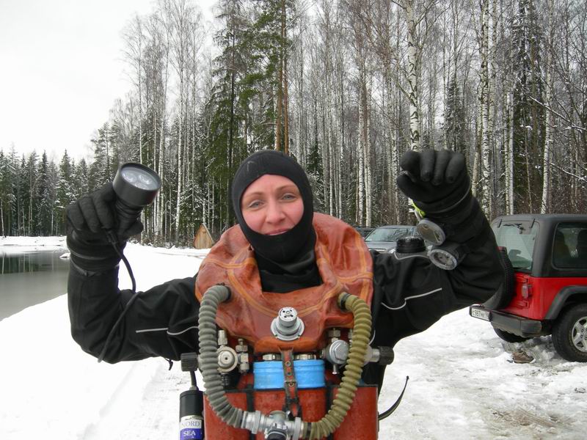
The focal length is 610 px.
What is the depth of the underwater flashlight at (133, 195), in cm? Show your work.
Edge pixels: (147, 167), (117, 235)
Real span ≈ 13.7 cm
Span in the image = √((147 - 117)² + (235 - 167)²) = 74 px
Distance = focal length × real span / span in the image = 610 × 13.7 / 74 = 112.9 cm
